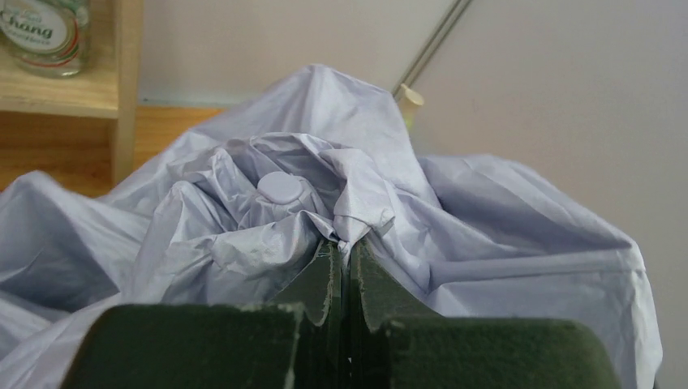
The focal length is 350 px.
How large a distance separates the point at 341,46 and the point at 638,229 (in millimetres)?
684

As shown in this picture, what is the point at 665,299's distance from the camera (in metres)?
0.60

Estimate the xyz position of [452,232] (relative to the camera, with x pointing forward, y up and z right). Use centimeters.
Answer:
(18.4, -1.8, 5.3)

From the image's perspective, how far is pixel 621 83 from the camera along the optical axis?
0.61 meters

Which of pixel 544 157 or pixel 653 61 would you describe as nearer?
pixel 653 61

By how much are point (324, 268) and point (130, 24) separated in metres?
0.30

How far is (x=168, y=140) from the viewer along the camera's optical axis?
0.61 metres

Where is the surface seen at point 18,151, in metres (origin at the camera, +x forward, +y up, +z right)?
(0.481, 0.065, -0.461)

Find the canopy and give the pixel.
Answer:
(487, 219)

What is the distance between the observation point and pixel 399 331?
3.4cm

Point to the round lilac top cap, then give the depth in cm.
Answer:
(280, 188), 14.7 cm

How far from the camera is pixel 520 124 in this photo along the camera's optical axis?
0.76 m

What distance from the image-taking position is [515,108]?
763 millimetres

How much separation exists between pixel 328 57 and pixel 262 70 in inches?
6.08

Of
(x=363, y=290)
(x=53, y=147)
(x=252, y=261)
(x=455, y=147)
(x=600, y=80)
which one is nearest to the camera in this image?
(x=363, y=290)

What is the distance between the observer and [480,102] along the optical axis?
82.6cm

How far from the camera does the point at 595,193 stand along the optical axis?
0.66 metres

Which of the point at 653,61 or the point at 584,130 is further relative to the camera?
the point at 584,130

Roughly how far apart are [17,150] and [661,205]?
3.285 feet
